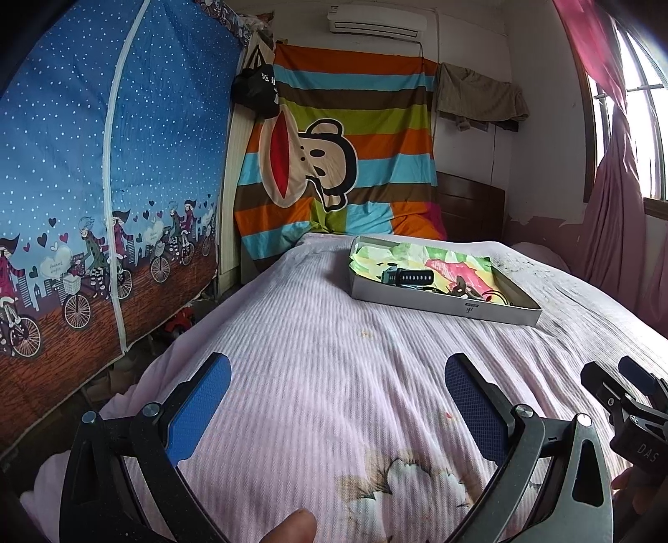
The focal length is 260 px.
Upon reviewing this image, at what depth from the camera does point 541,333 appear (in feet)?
1.043

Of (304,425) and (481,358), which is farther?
(481,358)

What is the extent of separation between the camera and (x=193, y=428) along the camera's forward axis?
0.229 ft

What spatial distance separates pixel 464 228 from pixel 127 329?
6.803ft

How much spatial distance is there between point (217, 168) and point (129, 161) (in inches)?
21.41

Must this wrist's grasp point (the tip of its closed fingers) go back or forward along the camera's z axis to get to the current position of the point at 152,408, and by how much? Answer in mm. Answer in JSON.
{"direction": "back", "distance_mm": 68}

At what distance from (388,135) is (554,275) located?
1.456 metres

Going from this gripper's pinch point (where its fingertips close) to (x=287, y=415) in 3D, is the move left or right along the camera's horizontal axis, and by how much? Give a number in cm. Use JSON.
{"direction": "left", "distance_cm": 3.2}

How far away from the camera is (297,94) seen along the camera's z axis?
1.413 meters

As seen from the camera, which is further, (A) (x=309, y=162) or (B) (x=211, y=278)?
(A) (x=309, y=162)

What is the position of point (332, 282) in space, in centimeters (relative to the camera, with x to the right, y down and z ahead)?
(-0.4, 0.1, 37.9)

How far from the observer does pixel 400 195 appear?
1.550 metres

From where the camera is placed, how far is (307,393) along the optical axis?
17.3 centimetres

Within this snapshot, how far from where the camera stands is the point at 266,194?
1388mm

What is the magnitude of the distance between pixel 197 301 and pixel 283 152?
102.1 cm

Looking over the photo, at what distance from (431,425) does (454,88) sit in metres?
2.169

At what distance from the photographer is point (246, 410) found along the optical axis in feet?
0.475

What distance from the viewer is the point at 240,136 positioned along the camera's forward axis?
1244mm

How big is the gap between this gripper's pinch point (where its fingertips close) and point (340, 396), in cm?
7.2

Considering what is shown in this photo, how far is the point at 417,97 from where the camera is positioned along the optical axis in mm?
1488

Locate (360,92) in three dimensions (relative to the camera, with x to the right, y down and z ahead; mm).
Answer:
(184, -1370, 1479)

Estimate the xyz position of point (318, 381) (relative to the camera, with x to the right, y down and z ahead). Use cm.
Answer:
(-1.3, 7.7, 18.6)

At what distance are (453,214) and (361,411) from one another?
1879 millimetres

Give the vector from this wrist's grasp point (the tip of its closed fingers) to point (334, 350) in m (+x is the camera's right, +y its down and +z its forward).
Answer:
(-0.001, 0.028, 0.098)

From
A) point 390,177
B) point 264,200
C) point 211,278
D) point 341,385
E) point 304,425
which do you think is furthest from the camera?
point 390,177

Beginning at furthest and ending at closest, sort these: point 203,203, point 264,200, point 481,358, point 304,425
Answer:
point 264,200 → point 203,203 → point 481,358 → point 304,425

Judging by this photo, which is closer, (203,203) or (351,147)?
(203,203)
